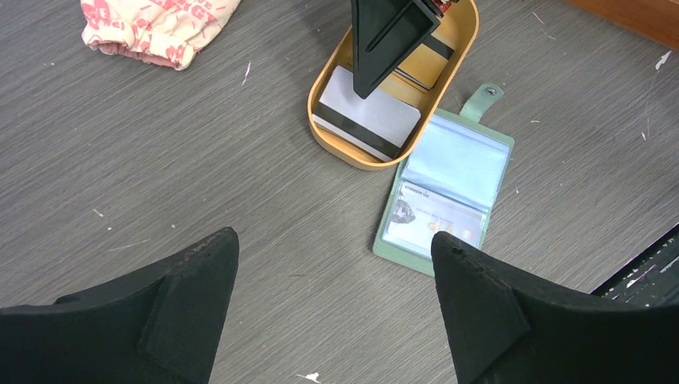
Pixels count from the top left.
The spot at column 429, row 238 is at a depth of 322 mm.
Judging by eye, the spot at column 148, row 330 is 78 mm from the camera.
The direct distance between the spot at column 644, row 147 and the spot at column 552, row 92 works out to 118 mm.
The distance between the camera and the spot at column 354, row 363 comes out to 322 mm.
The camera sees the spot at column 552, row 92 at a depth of 361 mm.
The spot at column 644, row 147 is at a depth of 366 mm.
